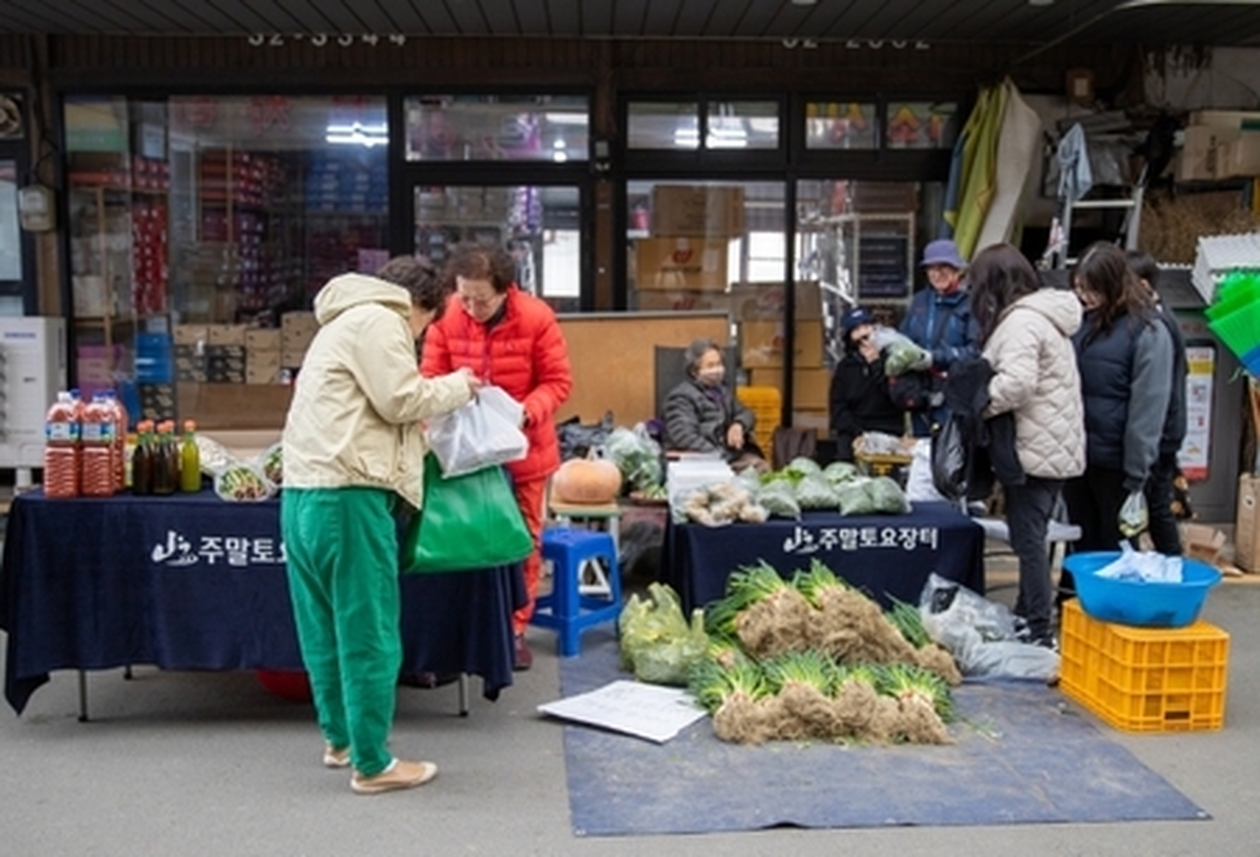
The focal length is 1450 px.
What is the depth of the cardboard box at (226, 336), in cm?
1068.8
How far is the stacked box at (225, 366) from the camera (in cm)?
1069.5
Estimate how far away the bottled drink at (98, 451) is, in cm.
535.5
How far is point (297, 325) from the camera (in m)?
10.71
